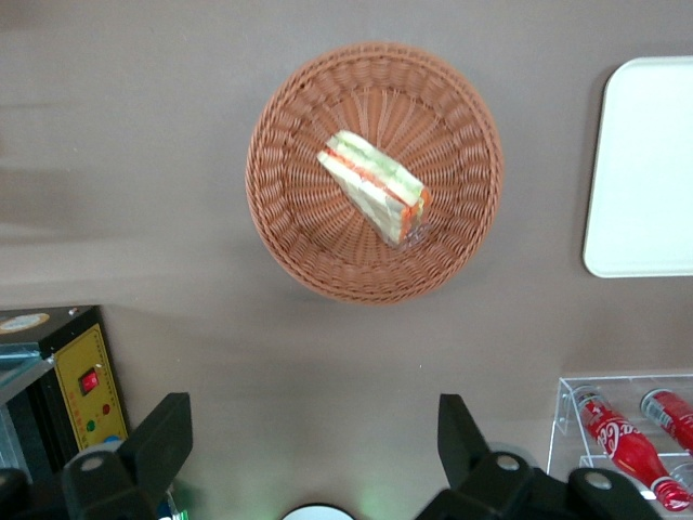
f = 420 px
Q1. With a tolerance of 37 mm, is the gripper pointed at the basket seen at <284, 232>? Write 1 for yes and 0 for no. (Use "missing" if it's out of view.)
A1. 0

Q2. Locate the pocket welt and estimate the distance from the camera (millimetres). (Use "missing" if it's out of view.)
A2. missing

